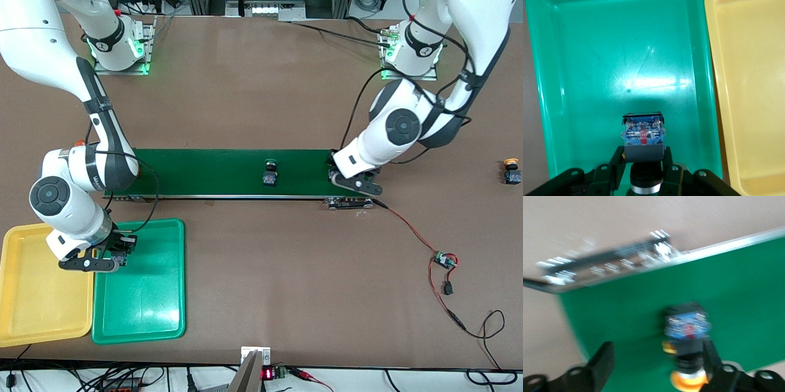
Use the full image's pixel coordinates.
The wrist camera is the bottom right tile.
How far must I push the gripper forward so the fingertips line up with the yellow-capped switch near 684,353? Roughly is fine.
To be level with the yellow-capped switch near 684,353, the gripper must still advance 2 centimetres.
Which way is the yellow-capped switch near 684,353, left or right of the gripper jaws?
The yellow-capped switch near 684,353 is positioned to the gripper's right.
